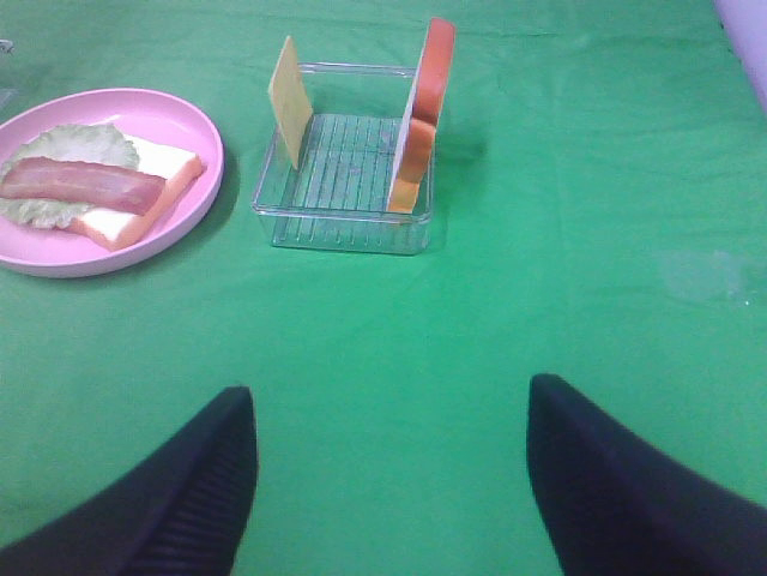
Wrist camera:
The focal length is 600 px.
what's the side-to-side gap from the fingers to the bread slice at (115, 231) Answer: Left by 7.5 inches
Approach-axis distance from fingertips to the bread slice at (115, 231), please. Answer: Approx. 12.9 inches
